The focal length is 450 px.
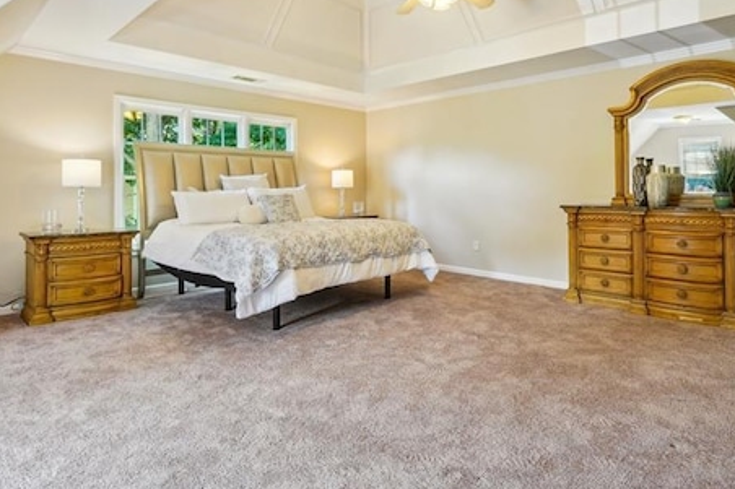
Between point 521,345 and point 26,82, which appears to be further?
point 26,82

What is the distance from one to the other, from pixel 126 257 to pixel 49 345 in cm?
113

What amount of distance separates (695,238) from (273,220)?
12.6 feet

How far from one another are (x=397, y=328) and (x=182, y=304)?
7.24ft

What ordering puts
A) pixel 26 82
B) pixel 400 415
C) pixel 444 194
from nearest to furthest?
pixel 400 415 → pixel 26 82 → pixel 444 194

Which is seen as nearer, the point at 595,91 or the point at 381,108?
the point at 595,91

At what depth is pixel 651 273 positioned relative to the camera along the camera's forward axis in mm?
4060

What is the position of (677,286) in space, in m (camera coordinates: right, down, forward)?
(2.67, 0.35, 3.93)

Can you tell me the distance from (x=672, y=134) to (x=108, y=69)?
5.72 meters

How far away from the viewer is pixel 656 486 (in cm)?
175

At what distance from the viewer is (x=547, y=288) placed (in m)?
5.19

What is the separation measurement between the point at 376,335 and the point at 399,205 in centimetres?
359

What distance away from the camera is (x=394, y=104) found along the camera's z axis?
21.8 ft

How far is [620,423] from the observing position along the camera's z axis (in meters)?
2.20

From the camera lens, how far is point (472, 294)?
4.90m

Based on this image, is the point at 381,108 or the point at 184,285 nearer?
the point at 184,285

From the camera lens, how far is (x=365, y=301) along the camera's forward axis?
4.61m

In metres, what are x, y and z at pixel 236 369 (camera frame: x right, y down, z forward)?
(-0.81, 0.76, 2.90)

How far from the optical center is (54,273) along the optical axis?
3905 mm

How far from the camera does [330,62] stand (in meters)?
5.49

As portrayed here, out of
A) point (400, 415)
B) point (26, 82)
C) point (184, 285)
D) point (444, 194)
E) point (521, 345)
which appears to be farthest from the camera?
point (444, 194)

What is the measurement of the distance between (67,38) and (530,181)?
4956 millimetres

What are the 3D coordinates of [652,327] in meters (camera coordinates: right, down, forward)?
(2.30, 0.65, 3.71)
